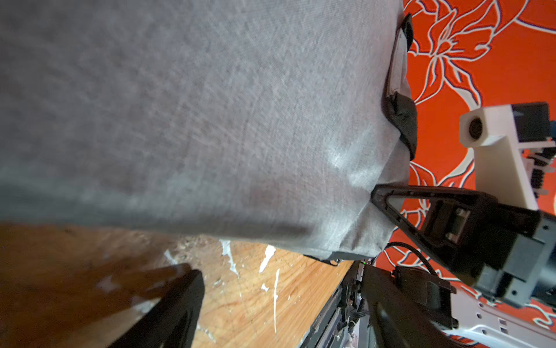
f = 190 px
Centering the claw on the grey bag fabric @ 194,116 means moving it 2.6 centimetres left and 7.5 centimetres up.
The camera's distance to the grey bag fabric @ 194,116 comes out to 6.0 centimetres.
